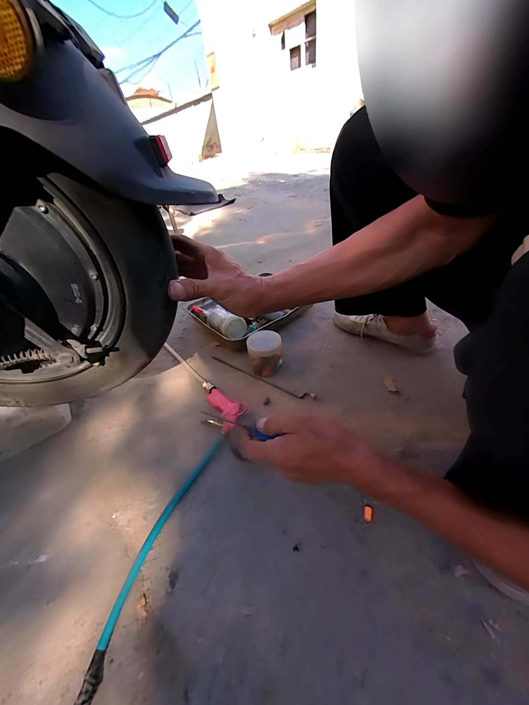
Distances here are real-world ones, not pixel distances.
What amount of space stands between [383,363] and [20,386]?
66.7 cm

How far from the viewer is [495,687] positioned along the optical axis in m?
0.267

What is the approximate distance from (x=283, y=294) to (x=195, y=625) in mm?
415

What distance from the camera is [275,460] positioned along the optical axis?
0.304 m

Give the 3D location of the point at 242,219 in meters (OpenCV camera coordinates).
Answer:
(-0.153, -0.927, 1.861)

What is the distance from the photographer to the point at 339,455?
0.285 metres

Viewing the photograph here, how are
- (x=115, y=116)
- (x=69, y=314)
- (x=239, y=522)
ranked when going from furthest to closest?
1. (x=239, y=522)
2. (x=69, y=314)
3. (x=115, y=116)

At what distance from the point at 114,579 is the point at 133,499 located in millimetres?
105

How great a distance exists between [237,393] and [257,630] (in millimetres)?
391

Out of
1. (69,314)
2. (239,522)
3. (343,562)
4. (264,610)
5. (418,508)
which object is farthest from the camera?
(239,522)

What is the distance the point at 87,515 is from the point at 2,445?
0.240 metres

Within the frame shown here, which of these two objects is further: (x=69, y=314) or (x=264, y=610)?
(x=264, y=610)

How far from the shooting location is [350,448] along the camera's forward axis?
0.942 ft

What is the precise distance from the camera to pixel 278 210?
199.1cm

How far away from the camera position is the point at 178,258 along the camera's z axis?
14.20 inches

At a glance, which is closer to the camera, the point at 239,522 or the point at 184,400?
the point at 239,522

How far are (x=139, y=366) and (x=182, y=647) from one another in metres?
0.330

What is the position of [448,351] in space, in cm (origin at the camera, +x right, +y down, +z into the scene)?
(44.1, -0.1, 64.0)

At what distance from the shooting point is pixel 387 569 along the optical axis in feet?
1.144

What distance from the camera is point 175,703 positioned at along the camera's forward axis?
274 millimetres

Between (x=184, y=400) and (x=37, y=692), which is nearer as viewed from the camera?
(x=37, y=692)

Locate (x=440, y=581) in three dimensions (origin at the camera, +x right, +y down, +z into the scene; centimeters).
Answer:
(22.1, 28.8, 33.5)

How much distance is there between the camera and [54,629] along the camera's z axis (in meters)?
0.327
